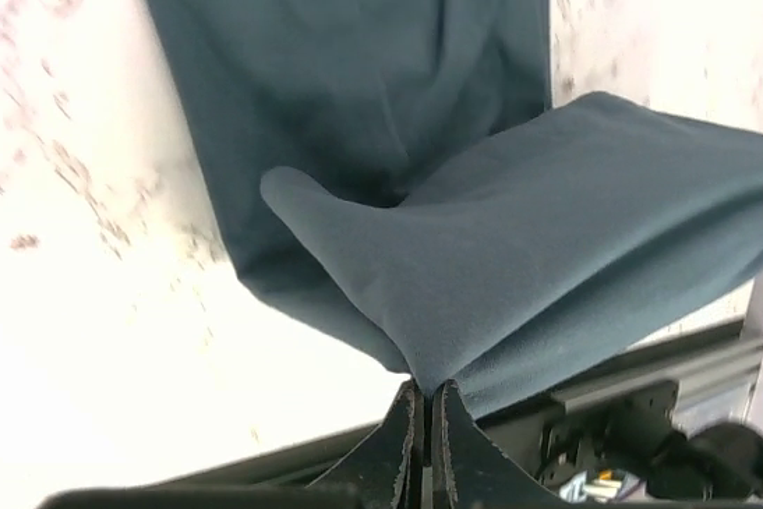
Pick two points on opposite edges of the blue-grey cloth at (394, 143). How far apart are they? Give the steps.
Physical span ~ 28.1 cm
Opposite edges: (154, 17), (701, 305)
Apparent span = sqrt((701 - 154)**2 + (305 - 17)**2) = 618 px
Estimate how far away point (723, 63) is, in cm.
48.0
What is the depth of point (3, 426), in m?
0.253
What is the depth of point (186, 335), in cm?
28.9
